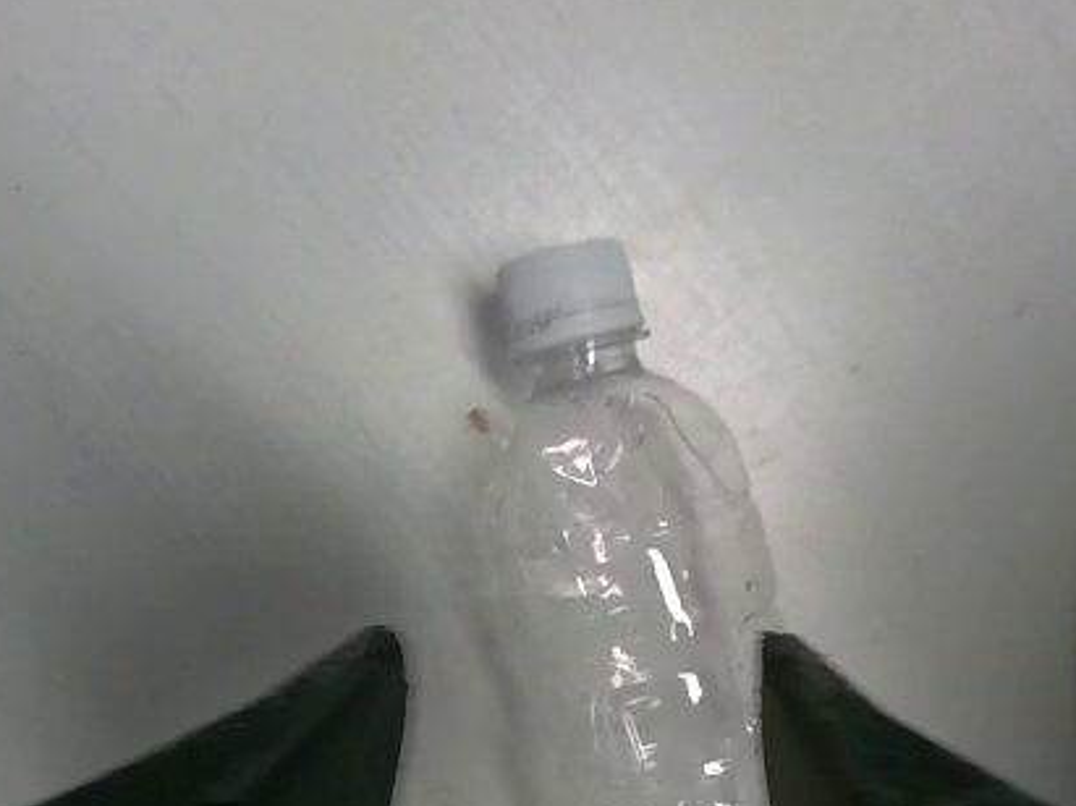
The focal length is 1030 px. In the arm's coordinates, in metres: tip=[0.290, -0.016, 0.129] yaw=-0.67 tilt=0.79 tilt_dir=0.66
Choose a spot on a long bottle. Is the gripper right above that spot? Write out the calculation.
Long bottle: at (627, 548)
Going straight down, the gripper lands at: (493, 545)
Error right in the image ≈ 0.035 m
Error up in the image ≈ -0.001 m
Image right, in the arm's axes = (cos(yaw), sin(yaw)) = (cos(-0.67), sin(-0.67)) = (0.784, -0.621)
Image up, in the arm's axes = (-sin(yaw), cos(yaw)) = (0.621, 0.784)
Move = error right * image right + error up * image up = 0.035 * (0.784, -0.621) + (-0.001) * (0.621, 0.784) = (0.027, -0.023) m
Target = tip + move = (0.290, -0.016) + (0.027, -0.023) = (0.317, -0.039) m
Length of the move = sqrt(0.027^2 + (-0.023)^2) = 0.035 m
Lined up (within 0.02 m)? 0.035 >= 0.02, so no
